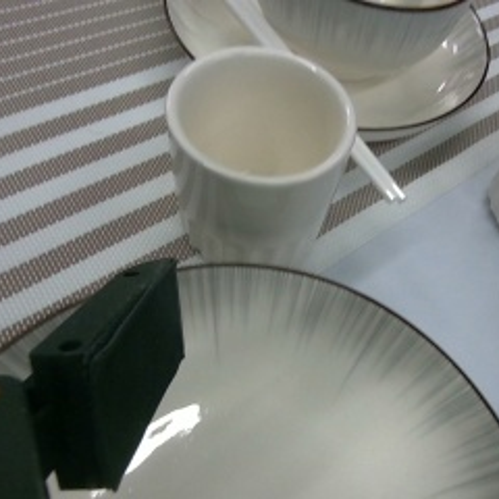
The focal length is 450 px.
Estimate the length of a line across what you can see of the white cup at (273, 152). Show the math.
Actual size ≈ 6.1 cm
Opposite edges: (172, 167), (353, 142)
Size in the image = √((353 - 172)² + (167 - 142)²) = 183 px
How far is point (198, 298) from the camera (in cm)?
15.4
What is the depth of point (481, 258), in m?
0.22
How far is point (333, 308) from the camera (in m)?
0.16
